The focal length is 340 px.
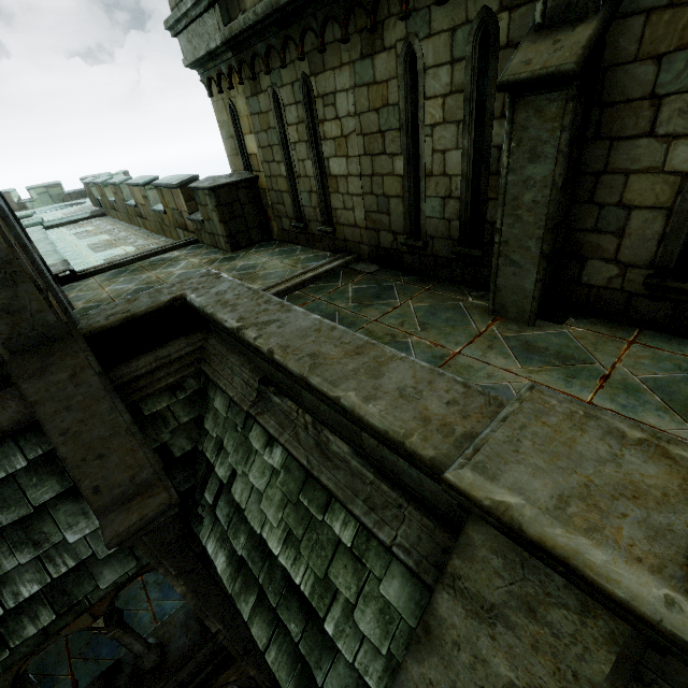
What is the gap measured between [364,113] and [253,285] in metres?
3.33

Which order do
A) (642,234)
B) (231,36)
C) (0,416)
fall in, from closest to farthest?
1. (642,234)
2. (0,416)
3. (231,36)

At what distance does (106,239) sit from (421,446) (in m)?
15.8

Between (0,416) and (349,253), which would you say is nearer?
(0,416)

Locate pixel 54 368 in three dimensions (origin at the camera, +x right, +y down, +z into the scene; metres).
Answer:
(-3.18, 0.27, 3.77)

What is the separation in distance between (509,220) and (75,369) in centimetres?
508

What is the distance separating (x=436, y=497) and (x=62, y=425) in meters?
3.85

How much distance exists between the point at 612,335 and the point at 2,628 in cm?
704

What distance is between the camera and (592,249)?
150 inches

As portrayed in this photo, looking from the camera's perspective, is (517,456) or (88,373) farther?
(88,373)

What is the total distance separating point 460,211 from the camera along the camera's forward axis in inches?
187

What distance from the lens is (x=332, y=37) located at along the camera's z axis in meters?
5.00

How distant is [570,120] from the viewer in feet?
9.81

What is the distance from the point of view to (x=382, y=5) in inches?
169

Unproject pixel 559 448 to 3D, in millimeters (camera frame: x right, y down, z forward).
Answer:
(1060, 516, 1692)

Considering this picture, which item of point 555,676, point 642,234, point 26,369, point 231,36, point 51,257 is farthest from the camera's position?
point 51,257

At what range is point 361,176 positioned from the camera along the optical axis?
5.79 meters

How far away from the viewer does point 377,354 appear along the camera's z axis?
9.55ft

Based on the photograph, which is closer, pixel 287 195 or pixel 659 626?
pixel 659 626

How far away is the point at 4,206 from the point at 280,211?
5204 millimetres

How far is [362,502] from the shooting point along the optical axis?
2.79 m

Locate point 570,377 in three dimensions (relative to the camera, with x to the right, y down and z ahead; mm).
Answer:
(2173, 325, 3303)

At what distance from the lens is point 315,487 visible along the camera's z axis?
10.3ft
